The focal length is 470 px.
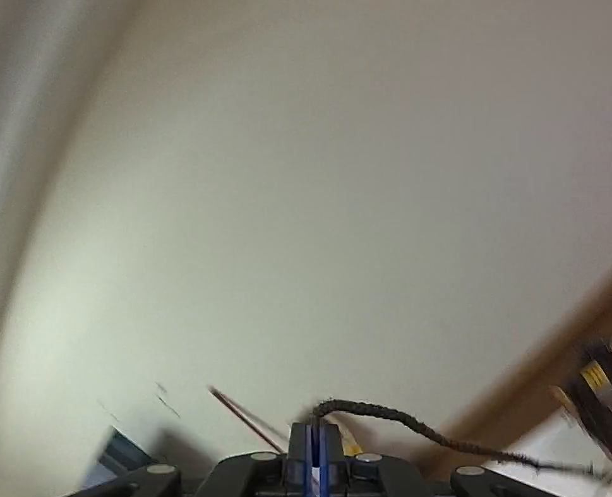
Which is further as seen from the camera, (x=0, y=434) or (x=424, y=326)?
(x=0, y=434)

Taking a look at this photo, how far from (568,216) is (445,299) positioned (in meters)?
0.66

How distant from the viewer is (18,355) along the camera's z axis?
7.876 feet

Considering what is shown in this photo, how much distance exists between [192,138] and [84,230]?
28.26 inches

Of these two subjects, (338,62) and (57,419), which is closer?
(338,62)

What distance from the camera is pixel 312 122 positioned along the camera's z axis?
1.83 m

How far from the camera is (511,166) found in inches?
69.84

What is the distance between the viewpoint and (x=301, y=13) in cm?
170.8

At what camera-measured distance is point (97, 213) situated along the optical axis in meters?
2.06

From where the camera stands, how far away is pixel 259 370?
2185 mm

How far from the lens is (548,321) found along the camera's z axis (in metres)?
1.93

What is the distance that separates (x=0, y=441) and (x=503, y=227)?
11.358 feet

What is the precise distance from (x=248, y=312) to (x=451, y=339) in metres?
0.93

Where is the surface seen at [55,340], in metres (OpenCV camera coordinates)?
(-1.399, 0.460, 2.316)

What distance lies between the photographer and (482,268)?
1.91 meters

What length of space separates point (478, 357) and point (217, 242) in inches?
50.71

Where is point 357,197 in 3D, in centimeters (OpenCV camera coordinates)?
(20.5, -21.0, 189.9)

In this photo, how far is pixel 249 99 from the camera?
1836 mm

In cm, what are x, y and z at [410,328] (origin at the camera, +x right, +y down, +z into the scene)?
(46.5, 34.5, 202.7)

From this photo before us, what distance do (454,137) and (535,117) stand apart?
359 millimetres
